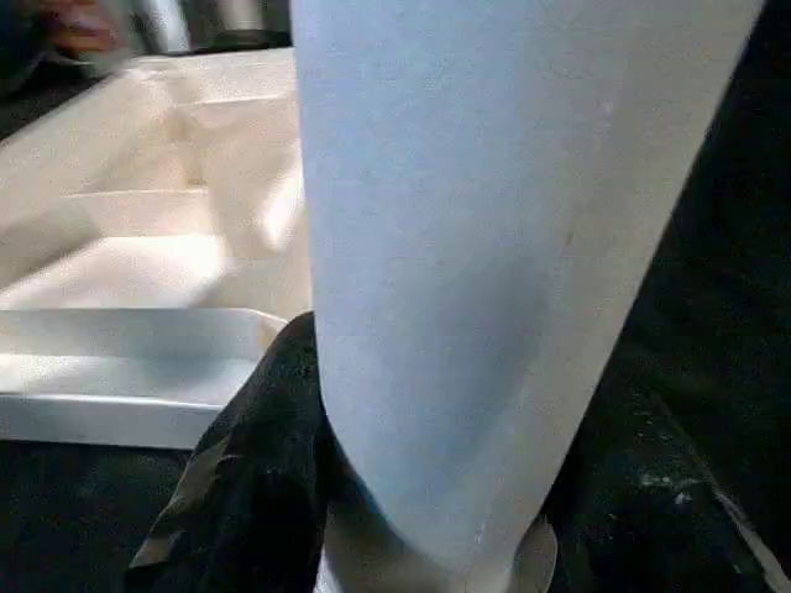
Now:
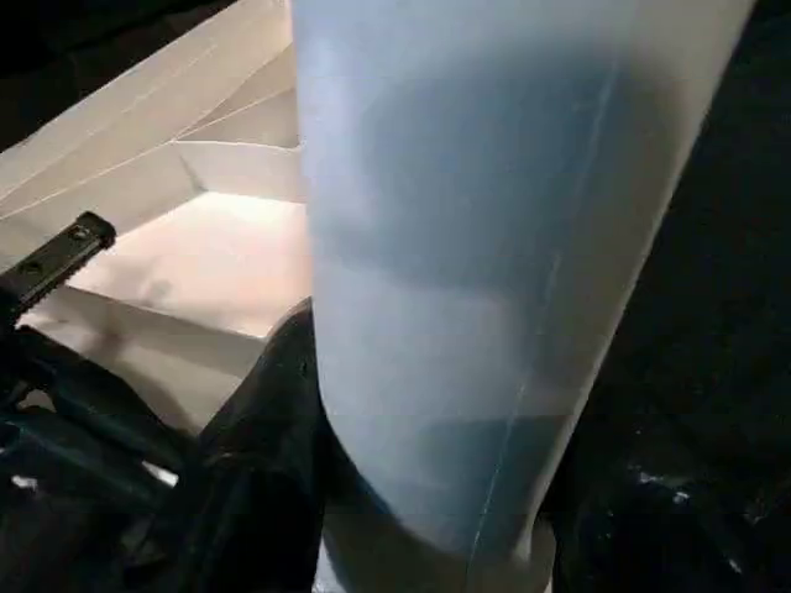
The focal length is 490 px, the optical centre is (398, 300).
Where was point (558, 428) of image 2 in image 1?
on the gripper
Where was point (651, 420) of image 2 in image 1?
on the gripper
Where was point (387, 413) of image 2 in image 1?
moved
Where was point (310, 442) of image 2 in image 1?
on the gripper
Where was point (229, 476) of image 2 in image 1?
on the gripper
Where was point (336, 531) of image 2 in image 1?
on the gripper
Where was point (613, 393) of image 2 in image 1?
on the gripper
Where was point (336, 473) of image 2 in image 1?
on the gripper
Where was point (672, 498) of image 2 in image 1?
on the gripper
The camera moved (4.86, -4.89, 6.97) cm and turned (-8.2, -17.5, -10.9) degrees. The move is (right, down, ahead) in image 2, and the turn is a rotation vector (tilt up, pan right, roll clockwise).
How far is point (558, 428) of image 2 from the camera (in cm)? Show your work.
In image 1: it moves with the camera, so can't triangulate
Estimated depth ≈ 6.4 cm
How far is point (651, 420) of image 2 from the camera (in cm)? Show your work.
In image 1: it moves with the camera, so can't triangulate
Estimated depth ≈ 6.8 cm
